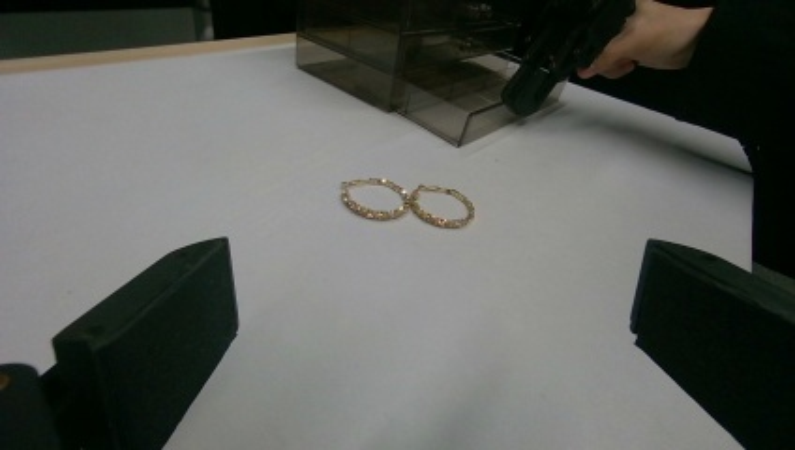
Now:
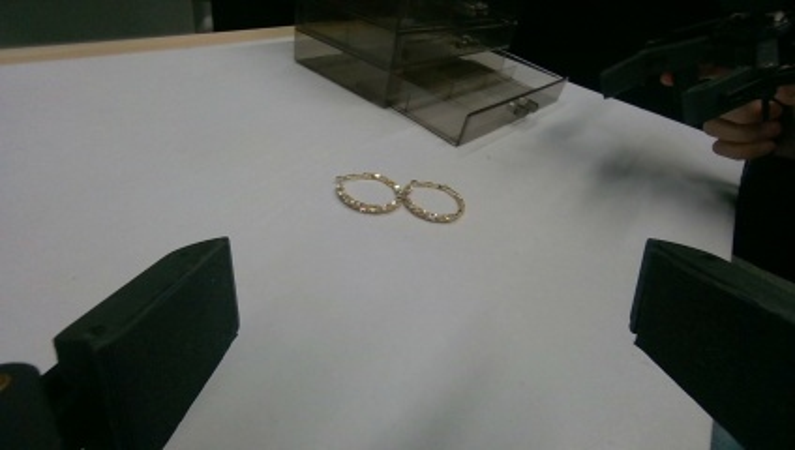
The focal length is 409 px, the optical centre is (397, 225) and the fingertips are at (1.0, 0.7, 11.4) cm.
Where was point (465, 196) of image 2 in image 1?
[474, 201]
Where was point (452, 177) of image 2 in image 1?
[460, 181]
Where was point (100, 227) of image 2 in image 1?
[98, 238]
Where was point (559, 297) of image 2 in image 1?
[572, 303]
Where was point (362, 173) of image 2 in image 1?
[368, 178]
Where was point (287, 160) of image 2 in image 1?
[291, 166]
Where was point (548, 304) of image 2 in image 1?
[561, 311]
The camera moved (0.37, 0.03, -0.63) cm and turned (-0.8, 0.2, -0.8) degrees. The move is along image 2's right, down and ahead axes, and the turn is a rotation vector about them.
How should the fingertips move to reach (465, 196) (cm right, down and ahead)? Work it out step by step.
In image 1: (474, 201)
Lens distortion: small
Without the rotation = (474, 201) rotated by (0.8, -0.2, 0.8) degrees = (473, 196)
Parallax in x = 473 - 465 = 8 px, too small to triangulate
Depth by eye ~ 29.6 cm
Right of the camera = (x - centre x) * depth / focal length = (465 - 397) * 29.6 / 409 = 4.9 cm
Down from the camera = (y - centre y) * depth / focal length = (196 - 225) * 29.6 / 409 = -2.1 cm
Offset = (right, down, depth) - fingertips = (4.9, -2.1, 29.6) - (1.0, 0.7, 11.4) = (3.9, -2.8, 18.2) cm
If I closed now, would that point be between the fingertips? no
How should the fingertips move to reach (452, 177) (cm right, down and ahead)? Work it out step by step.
In image 1: (460, 181)
Lens distortion: small
Without the rotation = (460, 181) rotated by (0.8, -0.2, 0.8) degrees = (459, 176)
Parallax in x = 459 - 452 = 7 px, too small to triangulate
Depth by eye ~ 31.2 cm
Right of the camera = (x - centre x) * depth / focal length = (452 - 397) * 31.2 / 409 = 4.2 cm
Down from the camera = (y - centre y) * depth / focal length = (177 - 225) * 31.2 / 409 = -3.7 cm
Offset = (right, down, depth) - fingertips = (4.2, -3.7, 31.2) - (1.0, 0.7, 11.4) = (3.2, -4.4, 19.8) cm
If I closed now, would that point be between the fingertips? no
